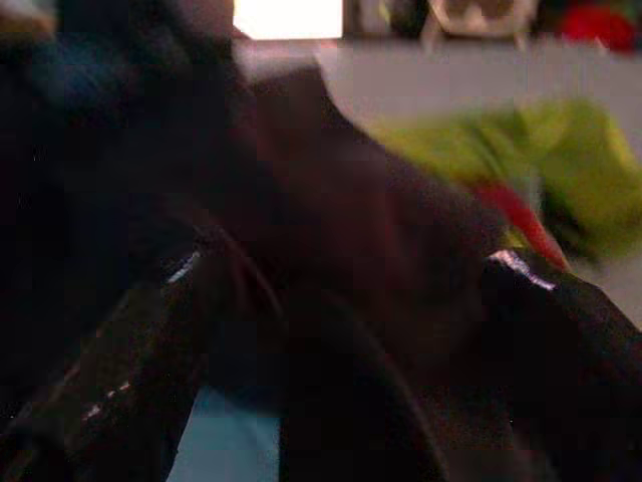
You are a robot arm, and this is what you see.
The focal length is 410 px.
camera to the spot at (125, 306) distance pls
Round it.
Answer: ~3 inches
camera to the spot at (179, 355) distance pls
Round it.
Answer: ~3 inches
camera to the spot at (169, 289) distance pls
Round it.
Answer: ~3 inches
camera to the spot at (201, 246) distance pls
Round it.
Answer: ~3 inches
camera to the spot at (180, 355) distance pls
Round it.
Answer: ~3 inches
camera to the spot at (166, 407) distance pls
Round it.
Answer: ~3 inches
